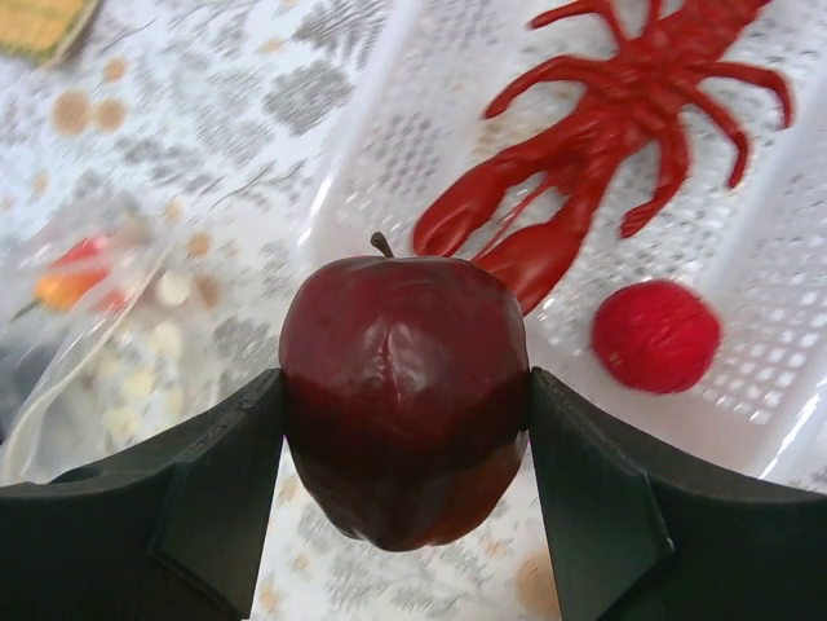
(1) Would moving the gripper left in the camera's view bring it closer to the red round fruit @ (655, 335)?
1. yes 2. no
Solution: 2.
(2) Pushing a blind up over this picture from the bottom, which disappears first: the red lobster or the red round fruit @ (655, 335)?
1. the red round fruit 2. the red lobster
Solution: 1.
(3) Which way, left or right, should you tell someone standing in front of the camera and facing it to turn so the red lobster is straight ahead?
1. left 2. right
Solution: 1.
(4) If I crop the image to keep only what lies right of the gripper, will the red lobster still be in the crop?
1. yes 2. no
Solution: 1.
(5) If fog creeps into the image from the top edge, which of the red round fruit @ (655, 335) or the red lobster is swallowed first?
1. the red round fruit 2. the red lobster
Solution: 2.
